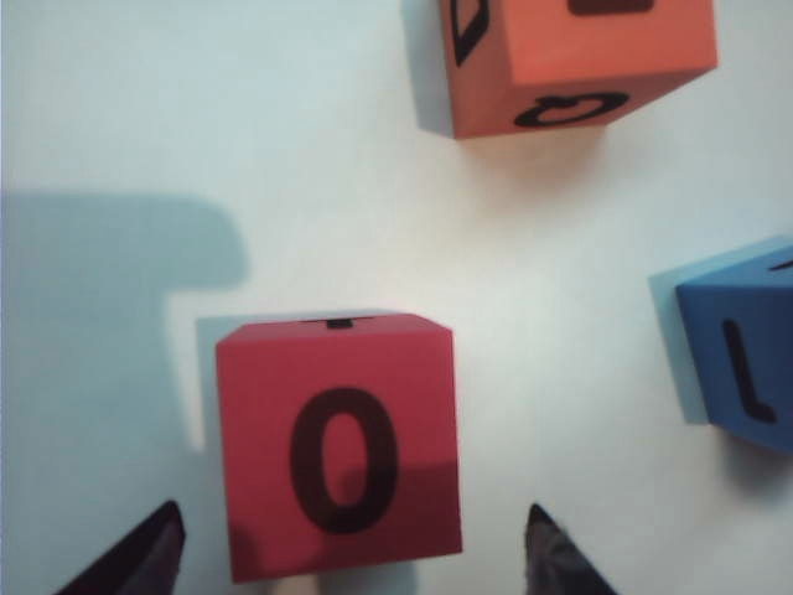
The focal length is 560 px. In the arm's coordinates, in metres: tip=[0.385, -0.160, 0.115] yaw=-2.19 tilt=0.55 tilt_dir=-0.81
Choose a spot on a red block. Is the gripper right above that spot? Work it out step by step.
Red block: pixel (340, 428)
Where the gripper would land: (349, 478)
Gap right in the image ≈ -0.002 m
Gap up in the image ≈ 0.011 m
Image right, in the arm's axes = (cos(yaw), sin(yaw)) = (cos(-2.19), sin(-2.19)) = (-0.580, -0.814)
Image up, in the arm's axes = (-sin(yaw), cos(yaw)) = (0.814, -0.580)
Move = gap right × image right + gap up × image up = -0.002 × (-0.580, -0.814) + 0.011 × (0.814, -0.580) = (0.010, -0.005) m
Target = tip + move = (0.385, -0.160) + (0.010, -0.005) = (0.395, -0.165) m
Length of the move = √(0.010² + (-0.005)²) = 0.011 m
Lined up (within 0.02 m)? 0.011 < 0.02, so yes
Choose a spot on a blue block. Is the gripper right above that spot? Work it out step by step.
Blue block: pixel (736, 309)
Where the gripper would land: (349, 478)
Gap right in the image ≈ 0.109 m
Gap up in the image ≈ 0.040 m
Image right, in the arm's axes = (cos(yaw), sin(yaw)) = (cos(-2.19), sin(-2.19)) = (-0.580, -0.814)
Image up, in the arm's axes = (-sin(yaw), cos(yaw)) = (0.814, -0.580)
Move = gap right × image right + gap up × image up = 0.109 × (-0.580, -0.814) + 0.040 × (0.814, -0.580) = (-0.031, -0.112) m
Target = tip + move = (0.385, -0.160) + (-0.031, -0.112) = (0.354, -0.272) m
Length of the move = √((-0.031)² + (-0.112)²) = 0.116 m
Lined up (within 0.02 m)? 0.116 ≥ 0.02, so no
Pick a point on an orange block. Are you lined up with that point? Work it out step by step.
Orange block: pixel (533, 65)
Where the gripper would land: (349, 478)
Gap right in the image ≈ 0.037 m
Gap up in the image ≈ 0.091 m
Image right, in the arm's axes = (cos(yaw), sin(yaw)) = (cos(-2.19), sin(-2.19)) = (-0.580, -0.814)
Image up, in the arm's axes = (-sin(yaw), cos(yaw)) = (0.814, -0.580)
Move = gap right × image right + gap up × image up = 0.037 × (-0.580, -0.814) + 0.091 × (0.814, -0.580) = (0.053, -0.083) m
Target = tip + move = (0.385, -0.160) + (0.053, -0.083) = (0.438, -0.243) m
Length of the move = √(0.053² + (-0.083)²) = 0.098 m
Lined up (within 0.02 m)? 0.098 ≥ 0.02, so no
